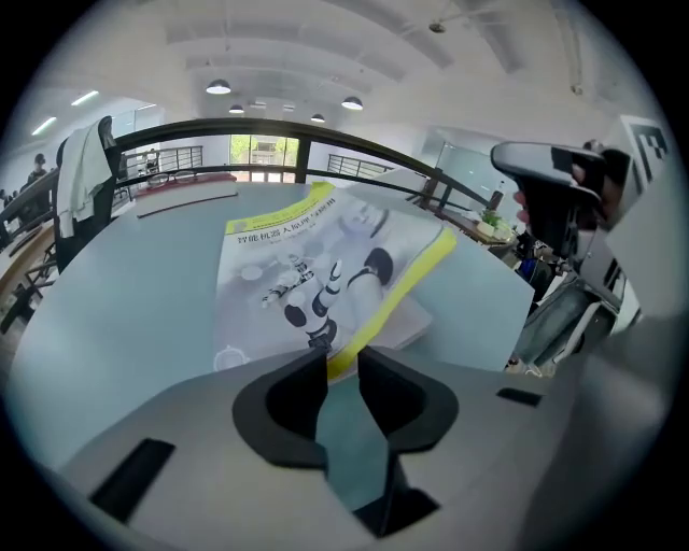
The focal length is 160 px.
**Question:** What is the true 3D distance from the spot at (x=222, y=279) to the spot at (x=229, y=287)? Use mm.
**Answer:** ~17 millimeters

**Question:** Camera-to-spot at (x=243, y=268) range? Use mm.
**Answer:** Estimated at 159 millimeters.

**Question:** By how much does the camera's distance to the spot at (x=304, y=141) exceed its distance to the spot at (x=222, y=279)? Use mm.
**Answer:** It's 522 millimeters deeper.

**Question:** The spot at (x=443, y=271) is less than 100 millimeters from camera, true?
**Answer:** No.

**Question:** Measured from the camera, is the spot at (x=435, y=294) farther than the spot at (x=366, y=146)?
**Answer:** No.

